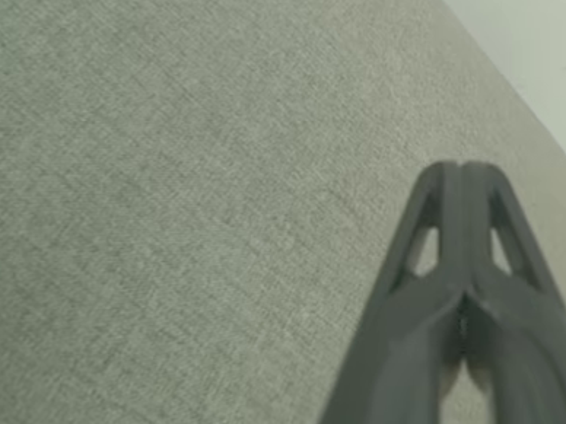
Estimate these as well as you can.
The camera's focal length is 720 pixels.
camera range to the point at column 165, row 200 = 21 centimetres.
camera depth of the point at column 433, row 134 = 32 centimetres.
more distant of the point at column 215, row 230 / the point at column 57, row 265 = The point at column 215, row 230.
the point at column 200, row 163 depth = 22 centimetres.
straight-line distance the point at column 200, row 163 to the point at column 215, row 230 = 2 centimetres.
